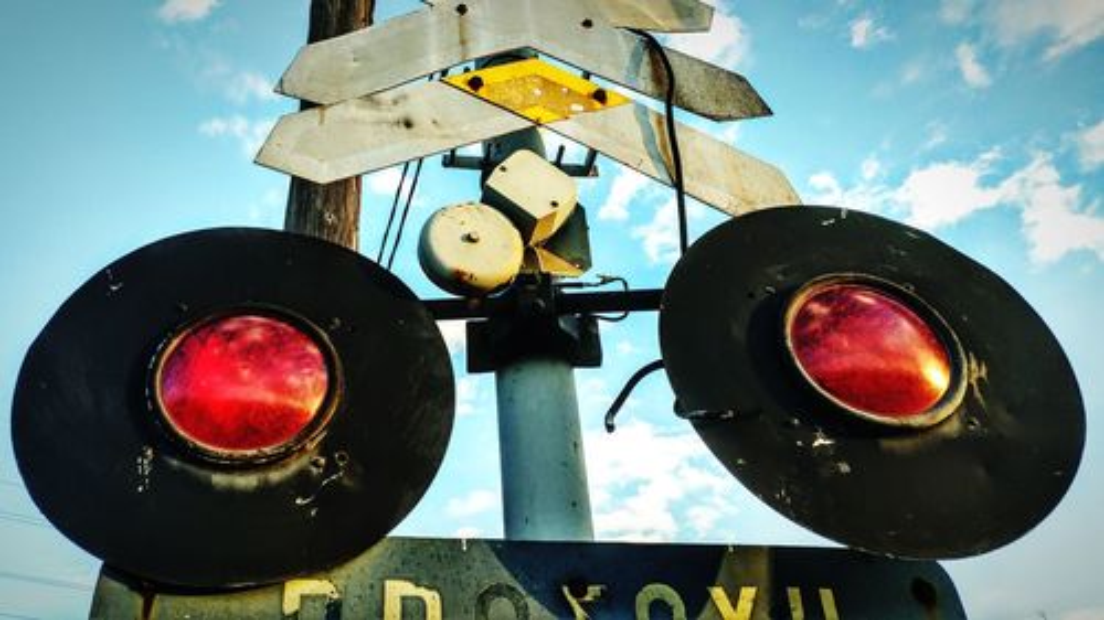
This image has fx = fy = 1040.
Prompt: Tell me how wide the metal support pole at (x=537, y=424) is. (Unit: m)
Response: About 0.11m across.

Prompt: Which is at a greater distance from the camera, the black cable at (x=672, y=137) or the red signal lamp at (x=243, y=387)?
Response: The black cable is deeper.

Prompt: Tell me the actual length of the yellow metal plate. (Unit: m)
Response: 0.33m end to end.

Prompt: Is the red signal lamp at (x=243, y=387) more than 0.12m wide, edge to edge? True or false?
Response: true

